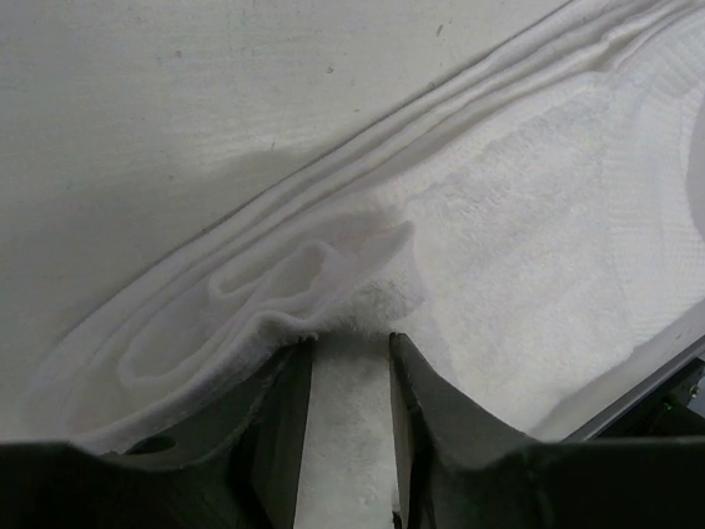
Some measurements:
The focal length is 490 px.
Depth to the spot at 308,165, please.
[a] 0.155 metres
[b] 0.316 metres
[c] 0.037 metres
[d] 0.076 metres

[a] 0.155 metres

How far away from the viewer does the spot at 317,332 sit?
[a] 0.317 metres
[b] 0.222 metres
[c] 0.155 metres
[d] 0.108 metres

[c] 0.155 metres

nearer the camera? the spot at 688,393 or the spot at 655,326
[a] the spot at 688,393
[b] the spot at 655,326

[b] the spot at 655,326

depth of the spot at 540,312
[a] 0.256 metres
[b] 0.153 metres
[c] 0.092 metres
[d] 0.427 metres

[a] 0.256 metres

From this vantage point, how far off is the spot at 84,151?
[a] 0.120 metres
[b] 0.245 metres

[a] 0.120 metres

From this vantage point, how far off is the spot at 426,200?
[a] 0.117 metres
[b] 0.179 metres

[b] 0.179 metres

